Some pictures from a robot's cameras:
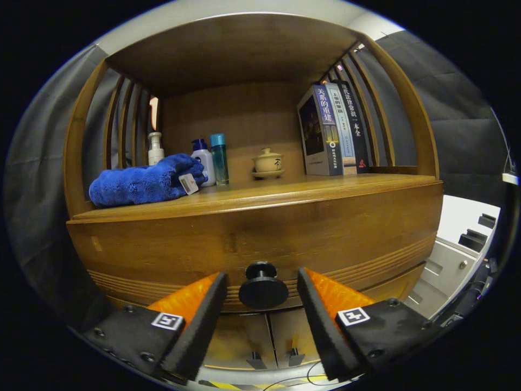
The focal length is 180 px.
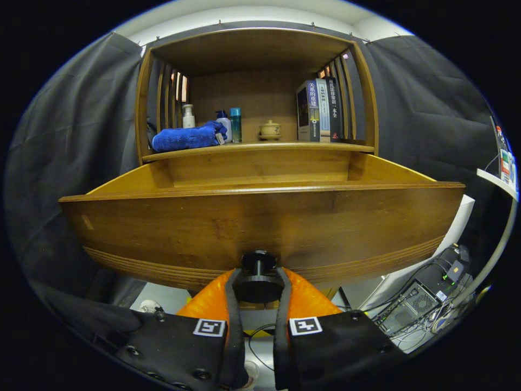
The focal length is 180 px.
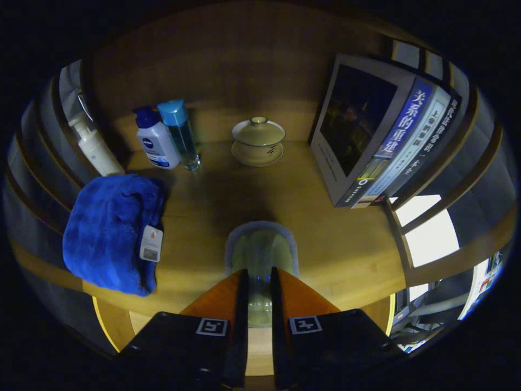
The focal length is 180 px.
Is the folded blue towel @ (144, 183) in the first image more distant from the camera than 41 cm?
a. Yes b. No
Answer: b
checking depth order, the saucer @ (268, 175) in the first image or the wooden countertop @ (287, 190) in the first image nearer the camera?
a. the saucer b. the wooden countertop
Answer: b
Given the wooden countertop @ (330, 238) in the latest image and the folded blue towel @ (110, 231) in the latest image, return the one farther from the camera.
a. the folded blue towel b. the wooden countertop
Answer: b
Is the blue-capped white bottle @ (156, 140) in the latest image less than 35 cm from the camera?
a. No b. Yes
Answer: b
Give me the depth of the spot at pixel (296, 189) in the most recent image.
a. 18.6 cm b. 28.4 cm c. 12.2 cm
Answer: b
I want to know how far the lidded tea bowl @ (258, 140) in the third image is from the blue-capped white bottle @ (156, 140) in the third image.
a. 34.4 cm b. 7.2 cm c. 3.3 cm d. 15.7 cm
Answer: d
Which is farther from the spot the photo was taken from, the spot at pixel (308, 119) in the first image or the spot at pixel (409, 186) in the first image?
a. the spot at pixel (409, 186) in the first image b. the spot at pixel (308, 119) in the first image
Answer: b
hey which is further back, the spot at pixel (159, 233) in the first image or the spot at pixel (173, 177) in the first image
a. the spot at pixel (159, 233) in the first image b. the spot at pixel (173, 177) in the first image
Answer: b
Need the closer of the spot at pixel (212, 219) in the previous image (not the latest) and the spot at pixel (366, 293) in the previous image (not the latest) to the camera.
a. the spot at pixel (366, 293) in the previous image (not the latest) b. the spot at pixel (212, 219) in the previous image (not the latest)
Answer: b
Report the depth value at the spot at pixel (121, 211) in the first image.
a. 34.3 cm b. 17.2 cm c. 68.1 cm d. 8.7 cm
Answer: b
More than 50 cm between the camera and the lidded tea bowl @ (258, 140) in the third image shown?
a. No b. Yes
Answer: a
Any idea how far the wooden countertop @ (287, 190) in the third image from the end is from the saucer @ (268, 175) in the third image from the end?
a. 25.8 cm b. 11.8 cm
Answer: a
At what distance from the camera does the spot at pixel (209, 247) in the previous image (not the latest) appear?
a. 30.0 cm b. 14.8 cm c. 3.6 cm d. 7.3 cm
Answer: b
